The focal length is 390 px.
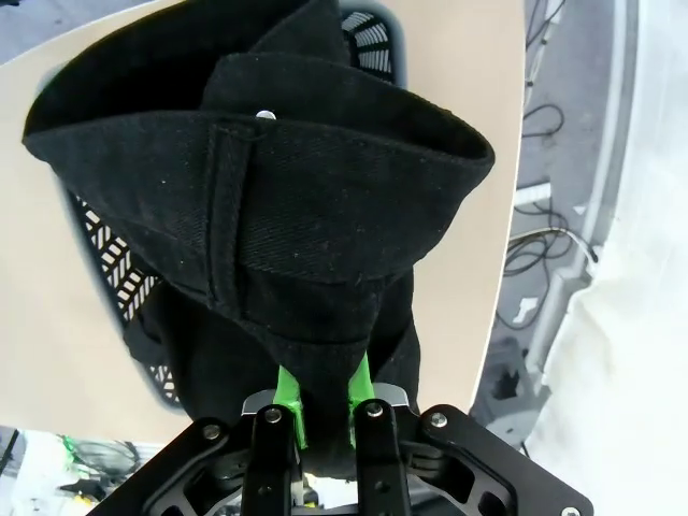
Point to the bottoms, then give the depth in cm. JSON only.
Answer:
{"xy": [268, 192], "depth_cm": 9.3}

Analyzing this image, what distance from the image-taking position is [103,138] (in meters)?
0.09

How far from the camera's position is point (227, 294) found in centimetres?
10.8

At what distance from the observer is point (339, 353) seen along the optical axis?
0.365 ft

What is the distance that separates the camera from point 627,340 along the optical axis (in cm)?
125.7

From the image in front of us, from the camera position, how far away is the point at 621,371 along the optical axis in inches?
50.56

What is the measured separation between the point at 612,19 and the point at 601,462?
1.86 m

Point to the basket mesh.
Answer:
[113, 269]

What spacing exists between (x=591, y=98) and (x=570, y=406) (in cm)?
139.7

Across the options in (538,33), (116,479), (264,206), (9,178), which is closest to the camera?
(264,206)

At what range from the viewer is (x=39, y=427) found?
55.1cm

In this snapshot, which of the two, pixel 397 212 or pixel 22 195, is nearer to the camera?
pixel 397 212

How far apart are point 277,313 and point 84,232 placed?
0.659 ft

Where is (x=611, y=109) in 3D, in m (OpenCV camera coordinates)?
(1.028, -0.605, 1.159)

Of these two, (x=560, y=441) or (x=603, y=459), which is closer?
(x=603, y=459)

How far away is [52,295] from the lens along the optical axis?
39.1cm

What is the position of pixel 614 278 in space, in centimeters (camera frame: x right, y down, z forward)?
(110.7, 4.7, 132.5)

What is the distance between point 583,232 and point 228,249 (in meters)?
1.73

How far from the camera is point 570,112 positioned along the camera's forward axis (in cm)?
118.5
